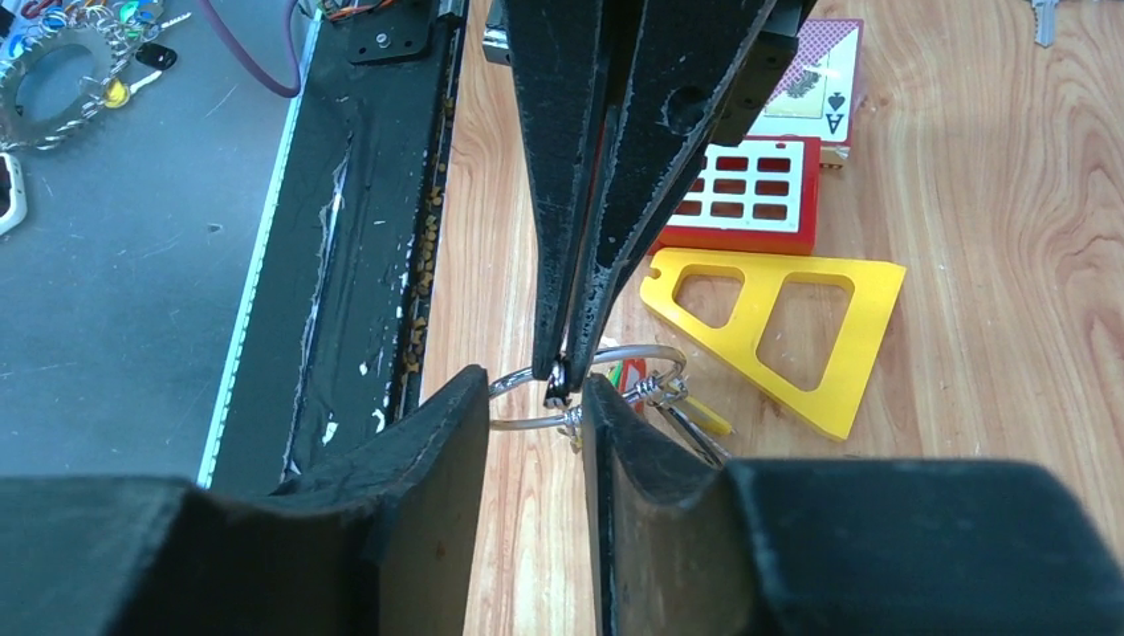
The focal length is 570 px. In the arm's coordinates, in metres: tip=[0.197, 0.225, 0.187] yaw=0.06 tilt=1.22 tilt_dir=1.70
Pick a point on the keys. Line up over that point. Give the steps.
Keys: pixel (696, 423)
Spot straight below the gripper: (533, 383)
Error right in the image ≈ 0.047 m
Error up in the image ≈ 0.013 m (measured in the arm's xy plane; from this camera angle, the point appears below the landing spot)
Image right, in the arm's axes = (cos(yaw), sin(yaw)) = (cos(0.06), sin(0.06)) = (0.998, 0.060)
Image up, in the arm's axes = (-sin(yaw), cos(yaw)) = (-0.060, 0.998)
Move = error right × image right + error up × image up = 0.047 × (0.998, 0.060) + 0.013 × (-0.060, 0.998) = (0.046, 0.016) m
Target = tip + move = (0.197, 0.225) + (0.046, 0.016) = (0.243, 0.241) m
Distance to move = √(0.046² + 0.016²) = 0.049 m
Lined up before the move (within 0.02 m)? 0.049 ≥ 0.02, so no
